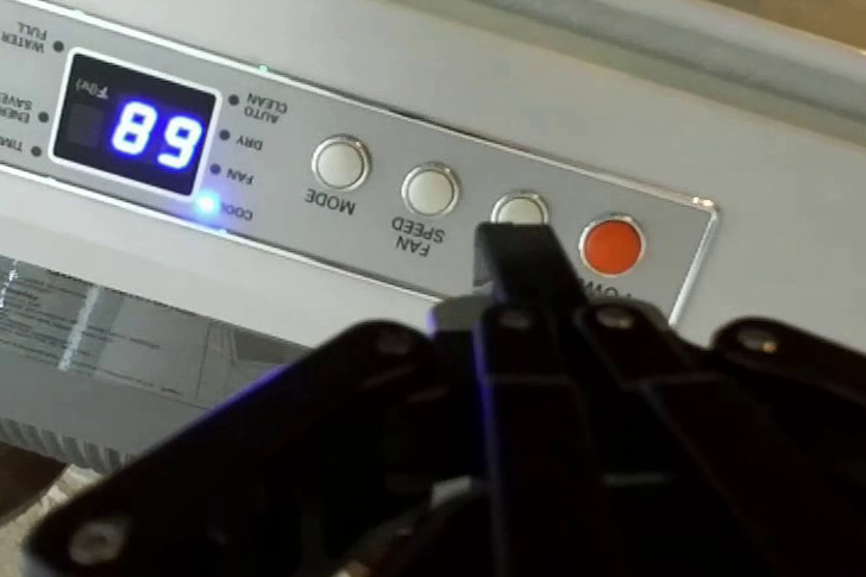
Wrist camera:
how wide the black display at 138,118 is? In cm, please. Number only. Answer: 4.1
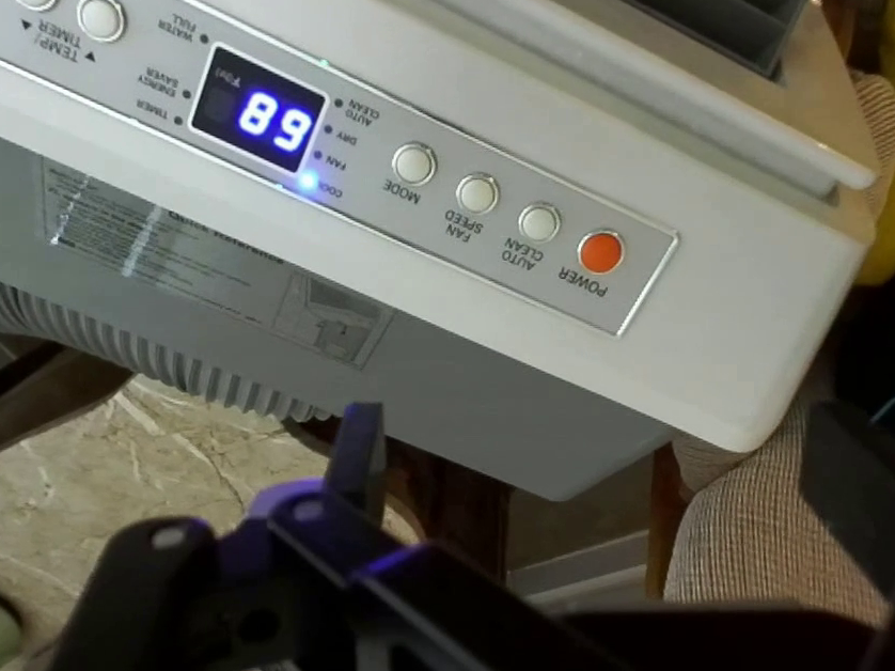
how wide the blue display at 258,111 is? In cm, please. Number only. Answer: 4.0
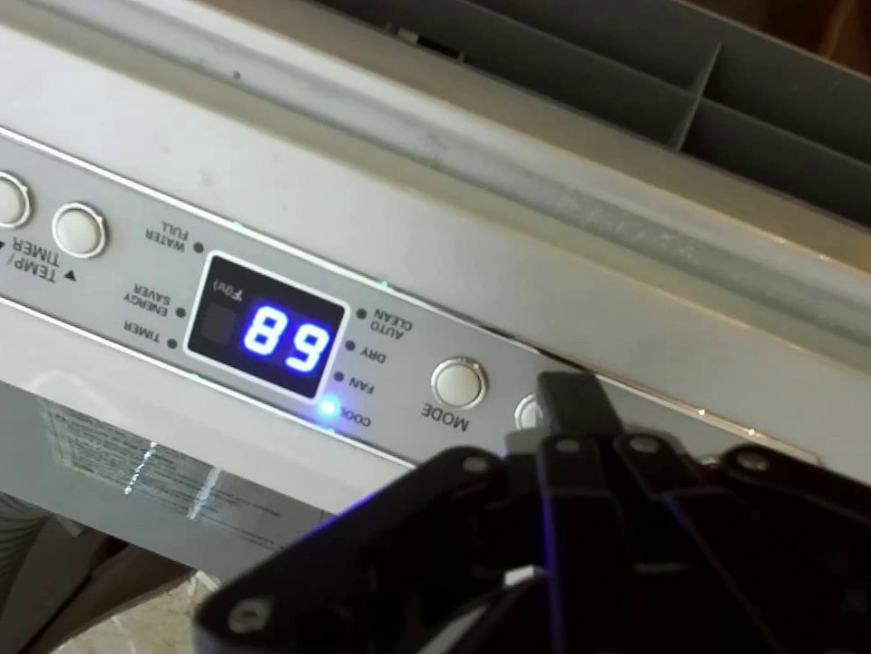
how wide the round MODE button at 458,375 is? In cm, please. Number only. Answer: 1.5
